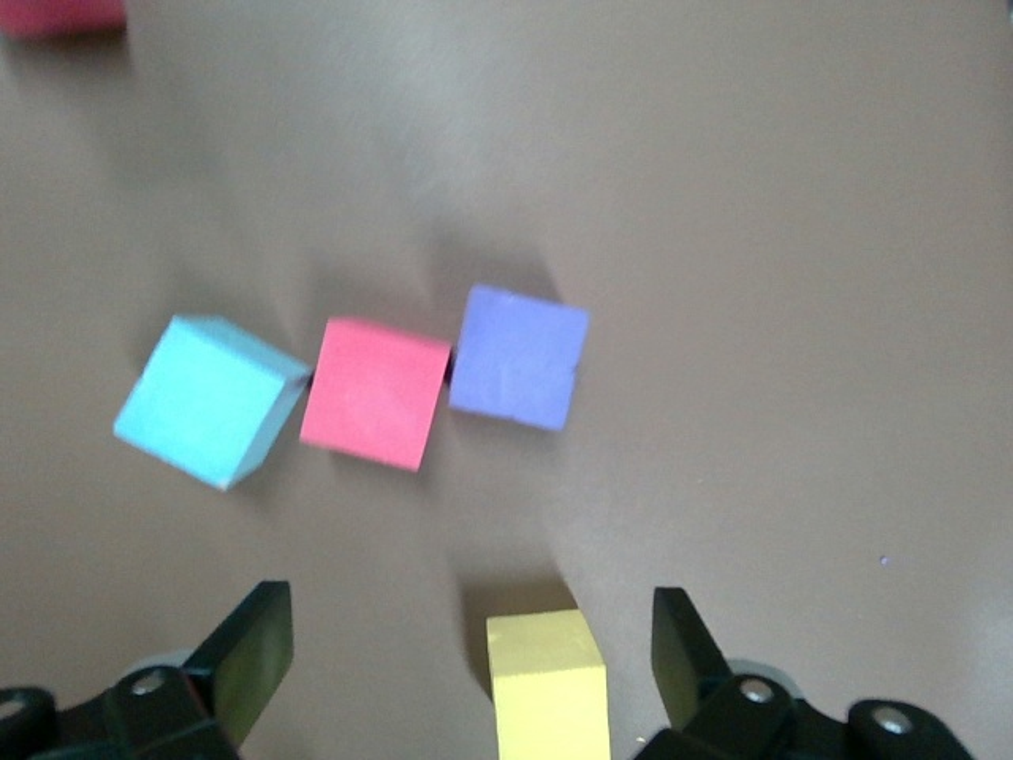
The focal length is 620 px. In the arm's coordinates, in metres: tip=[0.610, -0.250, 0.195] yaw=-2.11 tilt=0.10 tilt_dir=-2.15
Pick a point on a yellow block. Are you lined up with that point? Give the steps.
Yellow block: pixel (550, 689)
Where the gripper would land: (461, 462)
Gap right in the picture ~ 0.041 m
Gap up in the picture ~ -0.106 m
Picture right, in the arm's axes = (cos(yaw), sin(yaw)) = (cos(-2.11), sin(-2.11)) = (-0.513, -0.858)
Picture up, in the arm's axes = (-sin(yaw), cos(yaw)) = (0.858, -0.513)
Move = gap right * picture right + gap up * picture up = 0.041 * (-0.513, -0.858) + (-0.106) * (0.858, -0.513) = (-0.112, 0.019) m
New position = tip + move = (0.610, -0.250) + (-0.112, 0.019) = (0.498, -0.231) m
Distance to move = sqrt((-0.112)**2 + 0.019**2) = 0.114 m
Lined up (within 0.02 m)? 0.114 >= 0.02, so no
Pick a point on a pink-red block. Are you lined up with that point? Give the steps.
Pink-red block: pixel (375, 391)
Where the gripper would land: (461, 462)
Gap right in the picture ~ -0.040 m
Gap up in the picture ~ 0.048 m
Picture right, in the arm's axes = (cos(yaw), sin(yaw)) = (cos(-2.11), sin(-2.11)) = (-0.513, -0.858)
Picture up, in the arm's axes = (-sin(yaw), cos(yaw)) = (0.858, -0.513)
Move = gap right * picture right + gap up * picture up = -0.040 * (-0.513, -0.858) + 0.048 * (0.858, -0.513) = (0.062, 0.010) m
New position = tip + move = (0.610, -0.250) + (0.062, 0.010) = (0.672, -0.240) m
Distance to move = sqrt(0.062**2 + 0.010**2) = 0.063 m
Lined up (within 0.02 m)? 0.063 >= 0.02, so no
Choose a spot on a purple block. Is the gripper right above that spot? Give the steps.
Purple block: pixel (521, 357)
Where the gripper would land: (461, 462)
Gap right in the picture ~ 0.030 m
Gap up in the picture ~ 0.063 m
Picture right, in the arm's axes = (cos(yaw), sin(yaw)) = (cos(-2.11), sin(-2.11)) = (-0.513, -0.858)
Picture up, in the arm's axes = (-sin(yaw), cos(yaw)) = (0.858, -0.513)
Move = gap right * picture right + gap up * picture up = 0.030 * (-0.513, -0.858) + 0.063 * (0.858, -0.513) = (0.039, -0.058) m
New position = tip + move = (0.610, -0.250) + (0.039, -0.058) = (0.649, -0.308) m
Distance to move = sqrt(0.039**2 + (-0.058)**2) = 0.070 m
Lined up (within 0.02 m)? 0.070 >= 0.02, so no
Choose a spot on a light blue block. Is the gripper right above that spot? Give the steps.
Light blue block: pixel (208, 401)
Where the gripper would land: (461, 462)
Gap right in the picture ~ -0.119 m
Gap up in the picture ~ 0.047 m
Picture right, in the arm's axes = (cos(yaw), sin(yaw)) = (cos(-2.11), sin(-2.11)) = (-0.513, -0.858)
Picture up, in the arm's axes = (-sin(yaw), cos(yaw)) = (0.858, -0.513)
Move = gap right * picture right + gap up * picture up = -0.119 * (-0.513, -0.858) + 0.047 * (0.858, -0.513) = (0.101, 0.078) m
New position = tip + move = (0.610, -0.250) + (0.101, 0.078) = (0.711, -0.172) m
Distance to move = sqrt(0.101**2 + 0.078**2) = 0.128 m
Lined up (within 0.02 m)? 0.128 >= 0.02, so no
